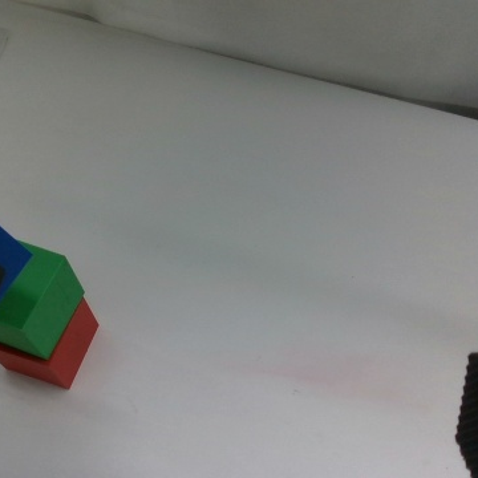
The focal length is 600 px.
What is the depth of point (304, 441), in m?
0.390
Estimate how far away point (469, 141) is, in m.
0.500
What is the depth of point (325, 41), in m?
0.526
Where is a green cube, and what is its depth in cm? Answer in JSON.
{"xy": [27, 323], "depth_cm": 33.2}
